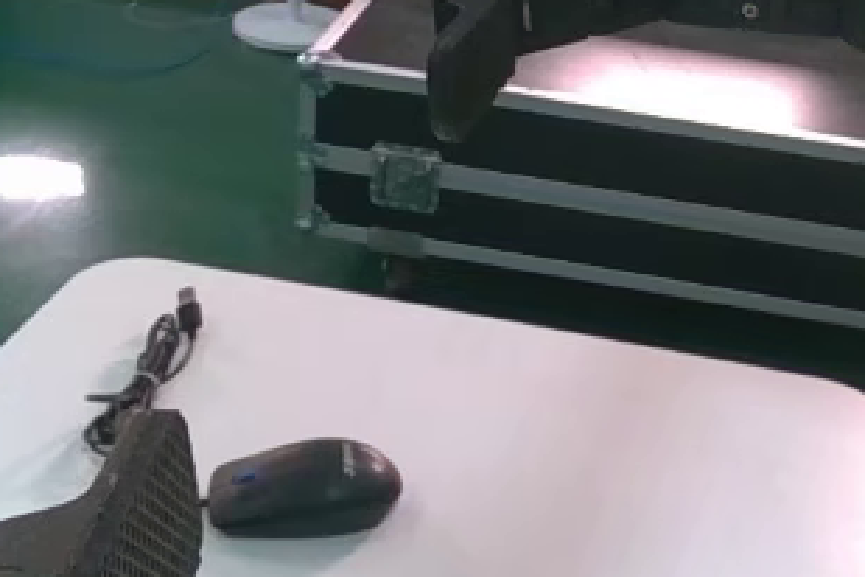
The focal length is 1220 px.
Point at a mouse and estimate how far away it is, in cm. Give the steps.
Pixel: (306, 491)
Endpoints: (303, 443), (303, 536)
Size in the image = 536 - 443 = 93 px
Physical size ~ 4.9 cm
Distance from the camera = focal length * physical size / size in the image = 1220 * 4.9 / 93 = 64.3 cm
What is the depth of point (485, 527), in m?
0.662
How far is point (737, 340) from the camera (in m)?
1.942
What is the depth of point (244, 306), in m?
0.825
